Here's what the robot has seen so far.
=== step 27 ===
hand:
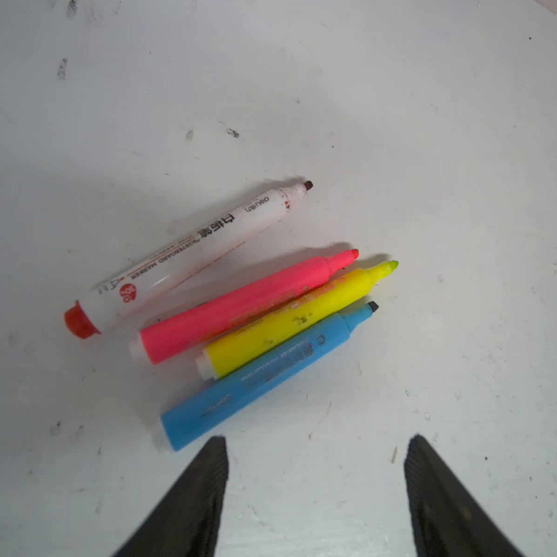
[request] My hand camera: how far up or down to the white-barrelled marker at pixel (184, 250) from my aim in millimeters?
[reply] 31mm up
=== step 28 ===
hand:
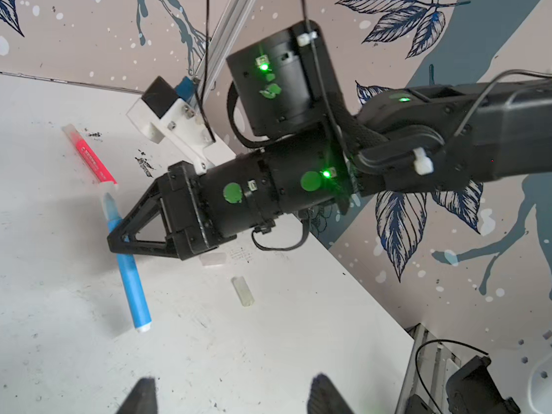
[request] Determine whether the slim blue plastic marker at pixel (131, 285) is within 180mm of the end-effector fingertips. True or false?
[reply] false
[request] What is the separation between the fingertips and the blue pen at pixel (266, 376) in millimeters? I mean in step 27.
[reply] 57mm
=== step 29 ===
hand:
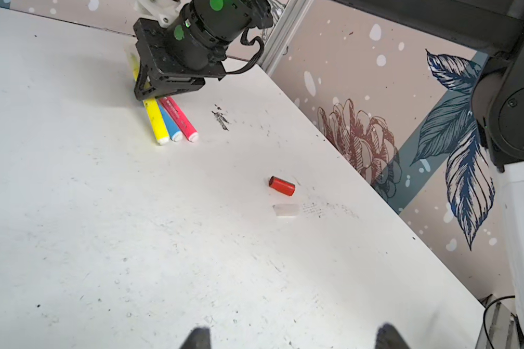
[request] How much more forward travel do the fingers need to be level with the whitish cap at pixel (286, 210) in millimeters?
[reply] 339mm
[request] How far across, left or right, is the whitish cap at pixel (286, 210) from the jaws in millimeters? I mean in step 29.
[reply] 2mm left
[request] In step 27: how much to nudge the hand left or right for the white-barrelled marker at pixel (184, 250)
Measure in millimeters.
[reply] 57mm left
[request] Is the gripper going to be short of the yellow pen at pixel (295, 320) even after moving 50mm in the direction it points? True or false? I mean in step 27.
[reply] true
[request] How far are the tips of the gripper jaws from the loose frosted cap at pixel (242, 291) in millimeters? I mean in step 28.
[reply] 358mm
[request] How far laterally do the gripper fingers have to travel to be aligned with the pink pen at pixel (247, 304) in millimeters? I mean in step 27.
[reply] 30mm left
